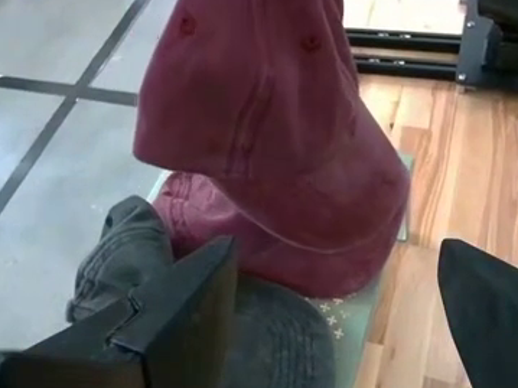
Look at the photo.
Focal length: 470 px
Which direction, left or right, aligns the end effector with the grey hat at (126, 248)? Left, as far as I can tell.
Distance the end effector must still advance to draw level with the grey hat at (126, 248) (millimeters)? Roughly is fine. About 176 mm, forward only.
